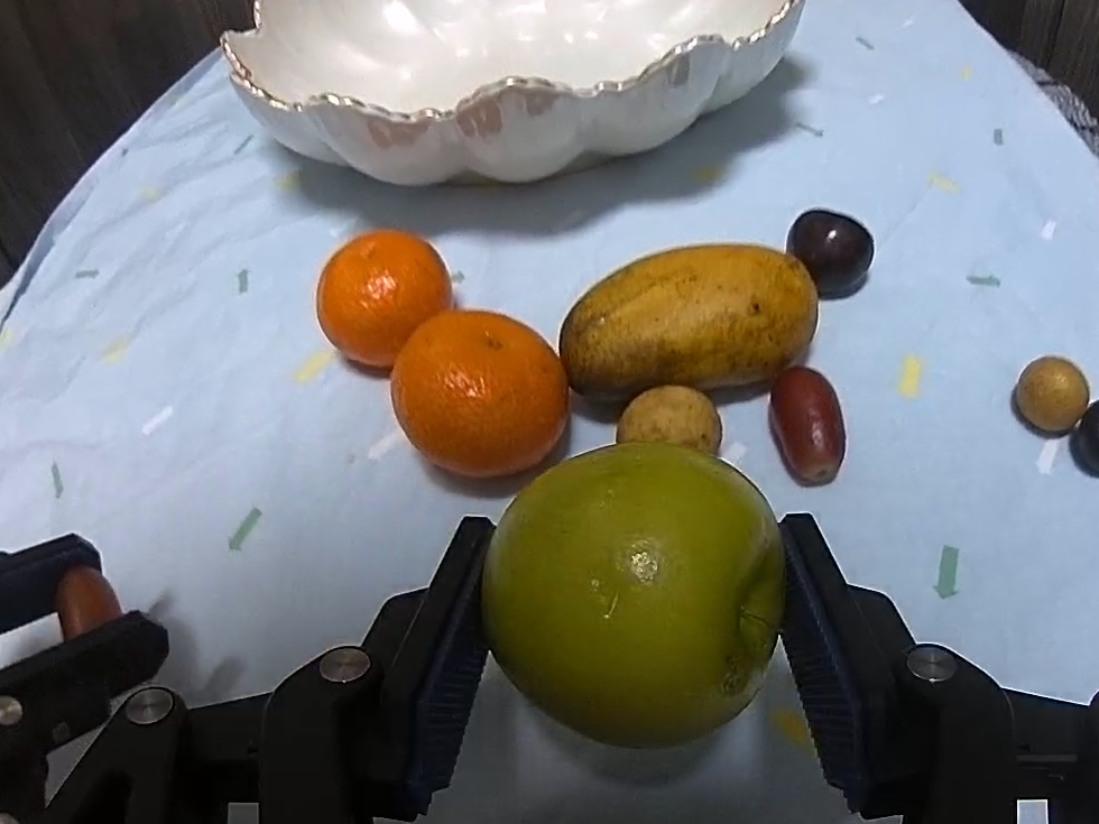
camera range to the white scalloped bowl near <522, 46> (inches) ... 14
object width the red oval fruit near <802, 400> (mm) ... 19
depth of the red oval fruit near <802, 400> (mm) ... 179
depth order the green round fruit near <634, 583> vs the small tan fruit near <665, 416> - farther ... small tan fruit
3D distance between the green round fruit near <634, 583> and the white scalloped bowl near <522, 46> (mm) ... 351
